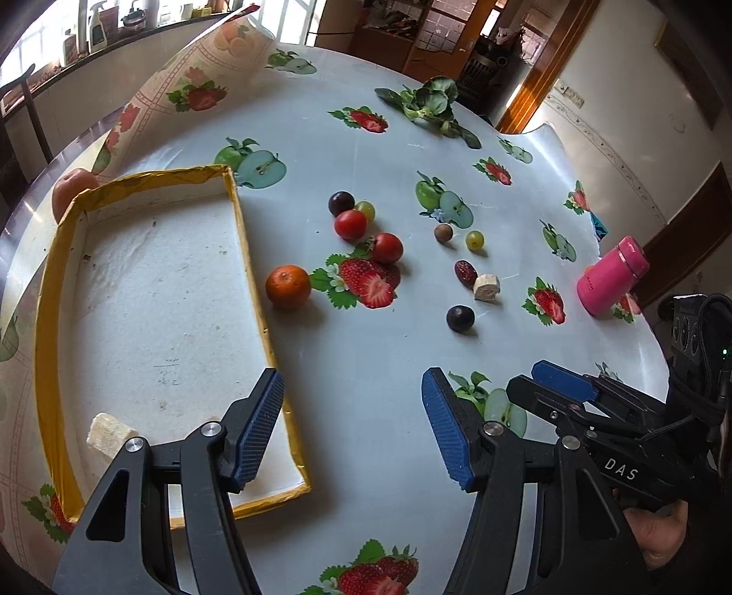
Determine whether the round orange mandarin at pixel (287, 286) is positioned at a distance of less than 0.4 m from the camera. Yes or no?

Yes.

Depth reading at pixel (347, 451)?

0.184 m.

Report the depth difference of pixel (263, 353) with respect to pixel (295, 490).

0.062 m.

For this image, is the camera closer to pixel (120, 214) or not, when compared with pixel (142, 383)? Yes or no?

No.

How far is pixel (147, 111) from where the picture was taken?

0.248 m.

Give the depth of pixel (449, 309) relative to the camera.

0.271 m.

